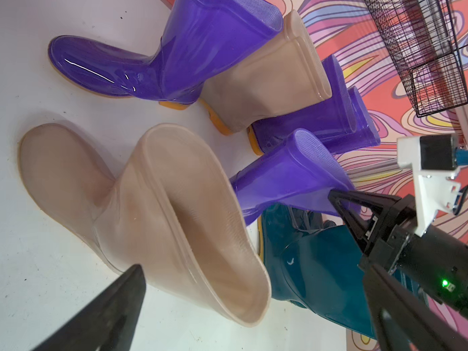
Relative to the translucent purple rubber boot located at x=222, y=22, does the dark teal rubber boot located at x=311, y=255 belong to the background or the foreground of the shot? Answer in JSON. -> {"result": "the background"}
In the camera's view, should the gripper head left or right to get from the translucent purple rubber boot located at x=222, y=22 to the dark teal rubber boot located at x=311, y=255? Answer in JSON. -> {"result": "right"}
